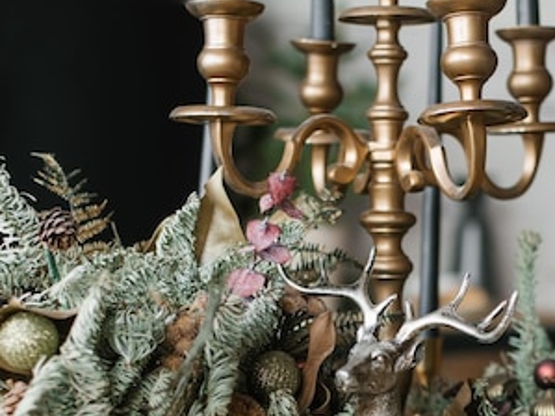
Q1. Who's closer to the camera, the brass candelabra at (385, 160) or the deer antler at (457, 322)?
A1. the deer antler

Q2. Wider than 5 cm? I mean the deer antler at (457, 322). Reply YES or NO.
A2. NO

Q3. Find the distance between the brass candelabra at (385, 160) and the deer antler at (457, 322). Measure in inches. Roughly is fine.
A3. about 9 in

